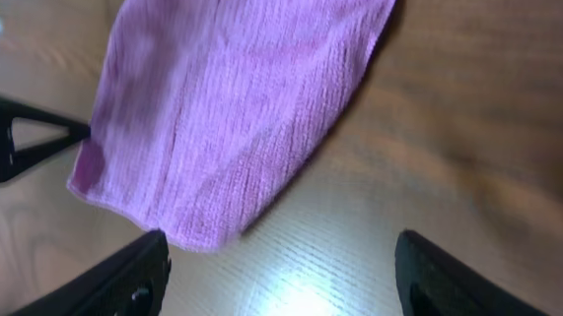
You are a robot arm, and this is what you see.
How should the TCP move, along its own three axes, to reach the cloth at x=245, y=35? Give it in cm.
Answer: left: 2.6; up: 4.0; forward: 18.1
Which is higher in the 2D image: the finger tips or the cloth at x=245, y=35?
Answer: The cloth at x=245, y=35.
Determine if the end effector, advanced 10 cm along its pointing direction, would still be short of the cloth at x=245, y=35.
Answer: Yes.
